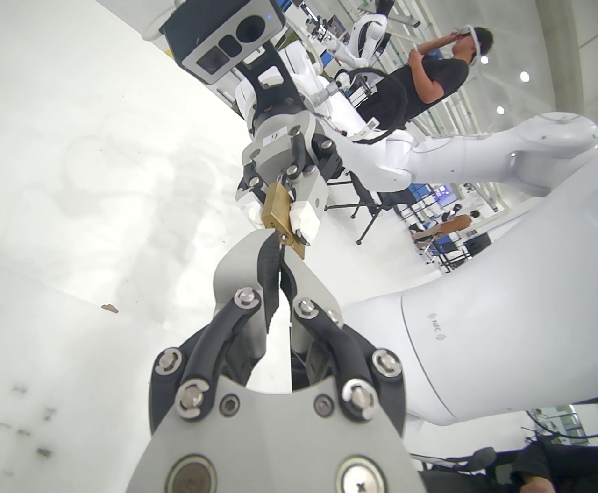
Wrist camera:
### How far from the camera would you say pixel 261,251 is (millimetres)?
About 105 millimetres from the camera.

### Along the viewing direction, how far away is pixel 372,51 (millimetres)?
Roughly 1796 millimetres.

### Would you say pixel 372,281 or pixel 149,235 is farther from the camera?
Pixel 372,281 is the more distant one.

